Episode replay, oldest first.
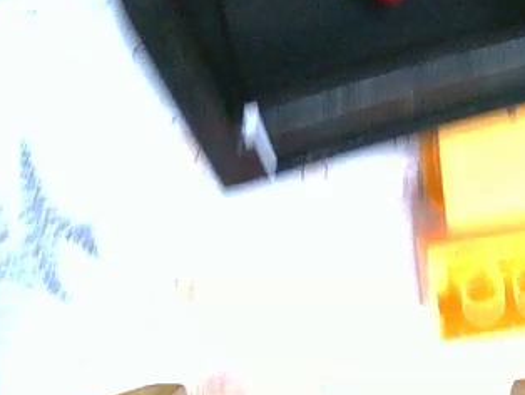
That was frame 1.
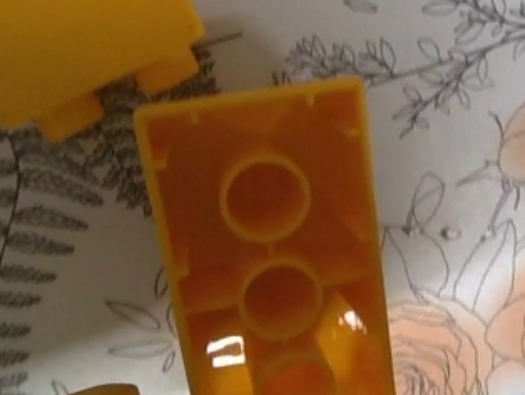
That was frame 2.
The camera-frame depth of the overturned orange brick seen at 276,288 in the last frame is 10 centimeters.
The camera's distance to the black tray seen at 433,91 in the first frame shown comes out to 16 centimeters.
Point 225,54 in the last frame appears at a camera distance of 11 centimeters.
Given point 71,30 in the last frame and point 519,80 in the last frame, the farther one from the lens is point 519,80 in the last frame.
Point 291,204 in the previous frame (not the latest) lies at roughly 21 centimeters from the camera.
